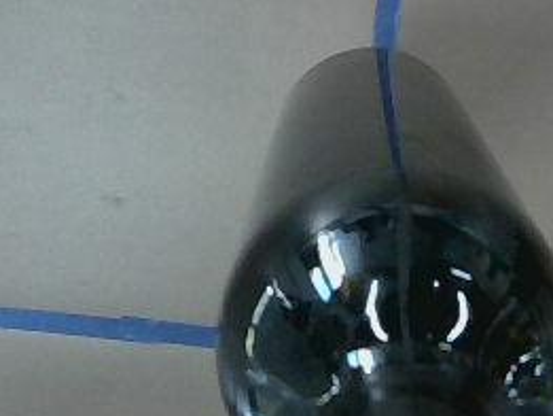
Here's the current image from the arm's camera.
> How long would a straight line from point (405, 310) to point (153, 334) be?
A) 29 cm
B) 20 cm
A
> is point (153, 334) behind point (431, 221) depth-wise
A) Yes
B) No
A
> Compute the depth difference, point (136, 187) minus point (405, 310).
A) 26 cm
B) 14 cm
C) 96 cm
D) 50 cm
A
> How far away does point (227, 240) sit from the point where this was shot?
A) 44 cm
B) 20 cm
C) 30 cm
A
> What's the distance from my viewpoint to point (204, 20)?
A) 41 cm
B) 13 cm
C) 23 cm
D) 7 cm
A
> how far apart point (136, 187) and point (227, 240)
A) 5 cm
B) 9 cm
A
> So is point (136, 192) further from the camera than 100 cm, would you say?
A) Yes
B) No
B
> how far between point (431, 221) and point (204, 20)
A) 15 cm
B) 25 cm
B
